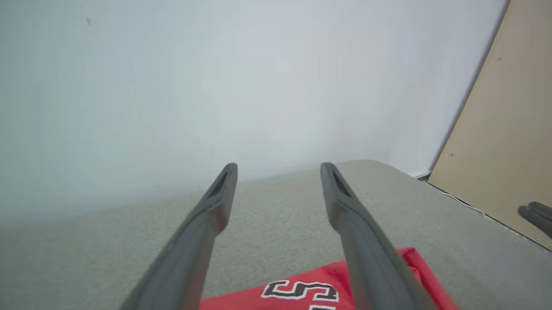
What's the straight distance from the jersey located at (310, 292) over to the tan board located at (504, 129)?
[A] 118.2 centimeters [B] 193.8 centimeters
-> [A] 118.2 centimeters
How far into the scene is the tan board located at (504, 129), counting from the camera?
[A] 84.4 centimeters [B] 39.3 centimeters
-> [A] 84.4 centimeters
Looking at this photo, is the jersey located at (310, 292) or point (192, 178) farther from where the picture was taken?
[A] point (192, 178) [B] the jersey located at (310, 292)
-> [A] point (192, 178)
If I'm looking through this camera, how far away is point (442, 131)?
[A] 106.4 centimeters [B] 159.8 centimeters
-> [A] 106.4 centimeters
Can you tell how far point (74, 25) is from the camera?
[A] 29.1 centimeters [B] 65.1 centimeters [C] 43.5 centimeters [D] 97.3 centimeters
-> [A] 29.1 centimeters
